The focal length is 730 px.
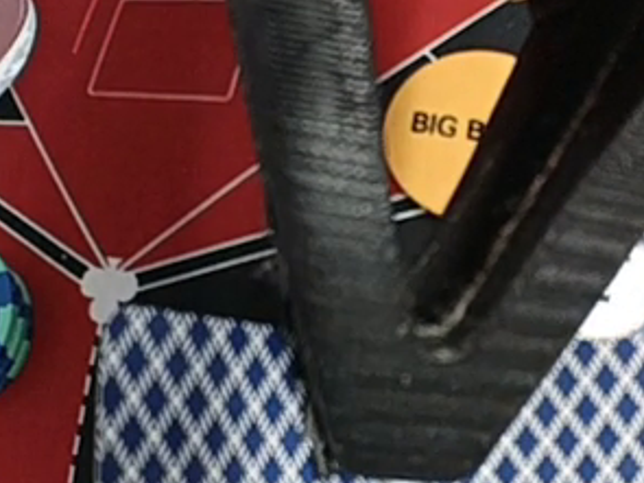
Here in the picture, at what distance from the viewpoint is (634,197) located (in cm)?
6.1

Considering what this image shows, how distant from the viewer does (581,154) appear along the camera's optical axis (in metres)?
0.062

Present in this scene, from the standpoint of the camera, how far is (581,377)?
0.069 metres

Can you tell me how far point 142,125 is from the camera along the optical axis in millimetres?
200

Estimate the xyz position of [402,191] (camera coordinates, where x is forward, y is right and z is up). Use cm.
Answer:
(17.9, 2.0, 1.2)

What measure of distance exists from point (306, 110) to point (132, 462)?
1.39 inches

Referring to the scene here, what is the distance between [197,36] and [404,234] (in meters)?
0.087

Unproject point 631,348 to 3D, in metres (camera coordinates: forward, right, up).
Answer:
(0.070, 0.032, -0.011)

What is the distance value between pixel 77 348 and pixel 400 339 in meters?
0.139

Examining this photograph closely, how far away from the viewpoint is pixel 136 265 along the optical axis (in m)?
0.187

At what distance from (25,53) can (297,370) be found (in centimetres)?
18.8

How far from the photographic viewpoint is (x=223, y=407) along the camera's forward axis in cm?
6.7

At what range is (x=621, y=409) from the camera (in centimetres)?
6.8

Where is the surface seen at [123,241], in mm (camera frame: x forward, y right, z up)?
(190, -52, 0)

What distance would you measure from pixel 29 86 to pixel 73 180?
0.040 meters

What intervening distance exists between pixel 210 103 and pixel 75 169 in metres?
0.043

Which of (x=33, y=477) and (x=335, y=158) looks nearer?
(x=335, y=158)

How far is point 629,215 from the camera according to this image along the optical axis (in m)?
0.061

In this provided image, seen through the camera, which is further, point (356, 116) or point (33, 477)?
point (33, 477)

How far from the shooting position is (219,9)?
0.688ft
